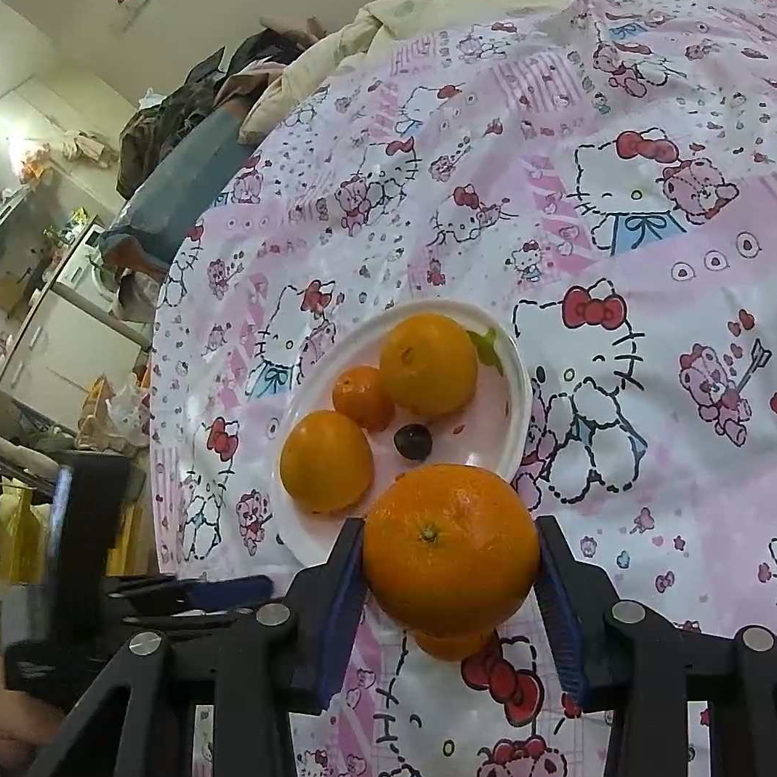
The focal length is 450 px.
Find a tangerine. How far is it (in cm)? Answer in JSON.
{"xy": [324, 461], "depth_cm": 25.9}
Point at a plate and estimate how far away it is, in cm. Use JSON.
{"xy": [486, 435], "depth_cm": 26.4}
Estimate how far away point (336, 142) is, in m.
0.533
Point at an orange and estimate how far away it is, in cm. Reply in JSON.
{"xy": [450, 537], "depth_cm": 9.4}
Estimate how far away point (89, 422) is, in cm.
157.5
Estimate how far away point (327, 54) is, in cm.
68.4
